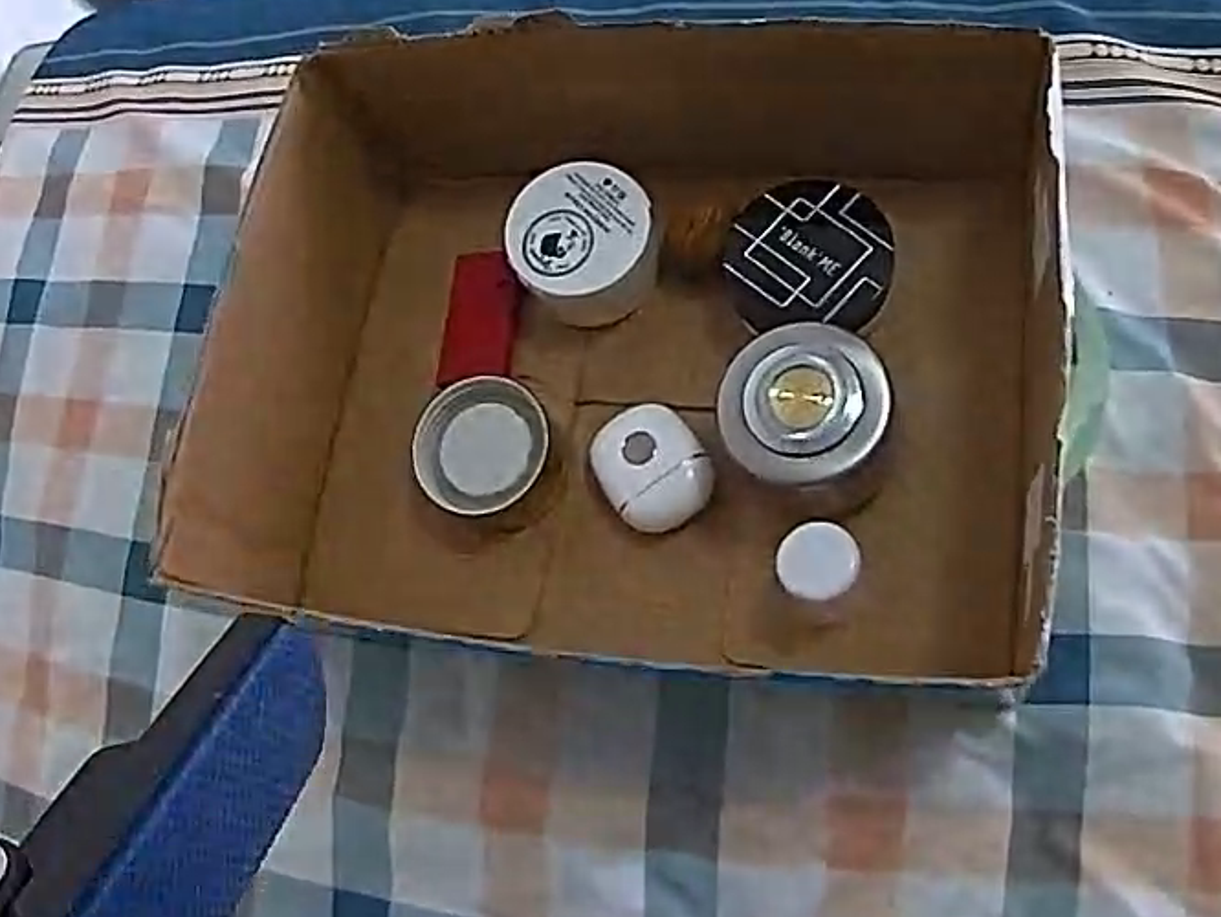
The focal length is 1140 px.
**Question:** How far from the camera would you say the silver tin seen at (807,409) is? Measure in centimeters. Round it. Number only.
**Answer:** 42

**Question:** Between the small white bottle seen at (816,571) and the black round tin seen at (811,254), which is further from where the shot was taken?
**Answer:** black round tin

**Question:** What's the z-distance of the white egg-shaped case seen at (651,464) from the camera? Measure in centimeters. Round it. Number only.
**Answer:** 46

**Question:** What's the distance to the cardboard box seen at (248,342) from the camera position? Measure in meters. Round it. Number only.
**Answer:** 0.44

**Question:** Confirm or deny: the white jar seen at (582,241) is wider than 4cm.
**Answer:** yes

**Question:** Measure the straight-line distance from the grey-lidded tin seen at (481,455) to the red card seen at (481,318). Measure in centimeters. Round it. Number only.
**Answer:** 8

